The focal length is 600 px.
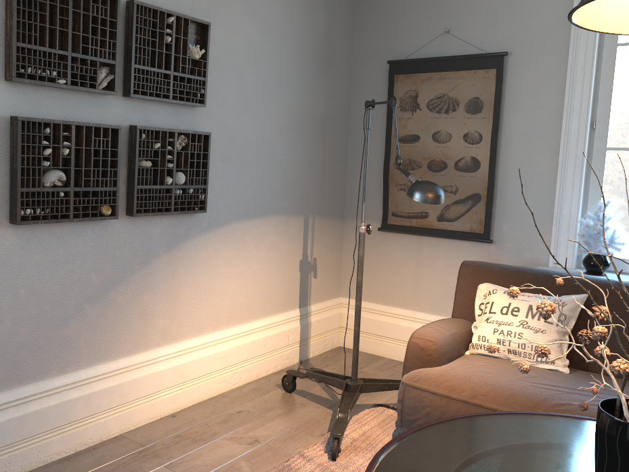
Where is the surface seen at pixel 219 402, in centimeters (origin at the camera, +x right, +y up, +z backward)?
(-52, -91, -325)

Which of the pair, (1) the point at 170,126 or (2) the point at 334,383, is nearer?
(1) the point at 170,126

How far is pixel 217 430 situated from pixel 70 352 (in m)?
0.80

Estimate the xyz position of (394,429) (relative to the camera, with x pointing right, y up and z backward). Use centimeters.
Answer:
(39, -94, -293)

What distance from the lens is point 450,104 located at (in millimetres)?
3771

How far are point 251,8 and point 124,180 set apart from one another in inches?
49.8

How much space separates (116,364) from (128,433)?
34 centimetres

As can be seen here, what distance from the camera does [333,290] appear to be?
170 inches

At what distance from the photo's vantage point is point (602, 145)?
133 inches

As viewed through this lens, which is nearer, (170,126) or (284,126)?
(170,126)

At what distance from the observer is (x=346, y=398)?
2.99 meters

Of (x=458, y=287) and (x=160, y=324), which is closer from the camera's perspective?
(x=160, y=324)

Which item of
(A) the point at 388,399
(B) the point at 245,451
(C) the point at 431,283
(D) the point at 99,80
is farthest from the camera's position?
(C) the point at 431,283

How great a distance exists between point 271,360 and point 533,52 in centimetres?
240

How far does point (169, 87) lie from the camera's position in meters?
2.84

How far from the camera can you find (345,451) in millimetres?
2714

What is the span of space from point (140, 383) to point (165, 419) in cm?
26

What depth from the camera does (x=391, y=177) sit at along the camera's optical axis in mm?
4043

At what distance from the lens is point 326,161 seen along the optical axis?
4.07m

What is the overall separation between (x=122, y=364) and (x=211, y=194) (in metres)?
0.99

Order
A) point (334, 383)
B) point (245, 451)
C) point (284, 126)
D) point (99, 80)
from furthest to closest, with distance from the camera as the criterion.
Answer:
point (284, 126) → point (334, 383) → point (245, 451) → point (99, 80)

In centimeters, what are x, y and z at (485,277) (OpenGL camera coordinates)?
(89, -22, -314)

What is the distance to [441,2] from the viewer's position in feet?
12.5
